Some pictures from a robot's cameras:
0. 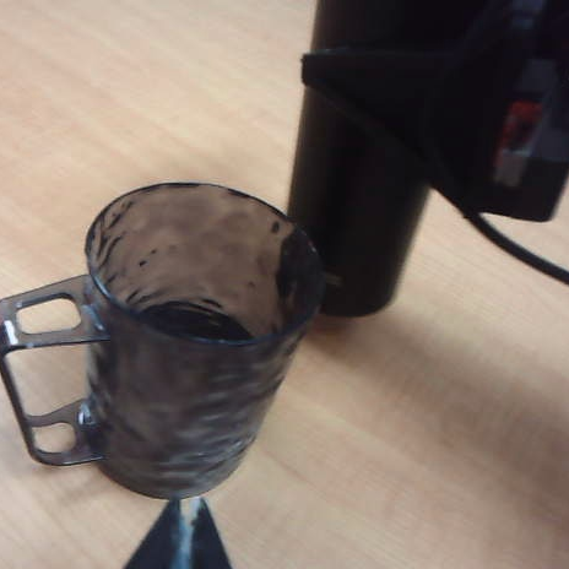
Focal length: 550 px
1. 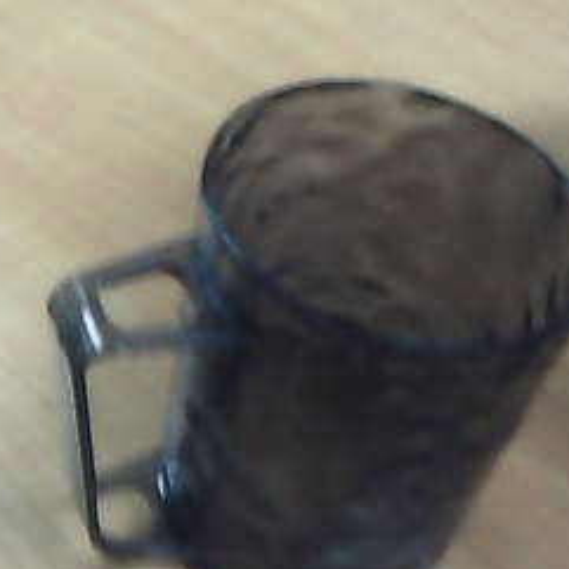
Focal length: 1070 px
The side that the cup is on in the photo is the right.
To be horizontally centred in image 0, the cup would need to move right.
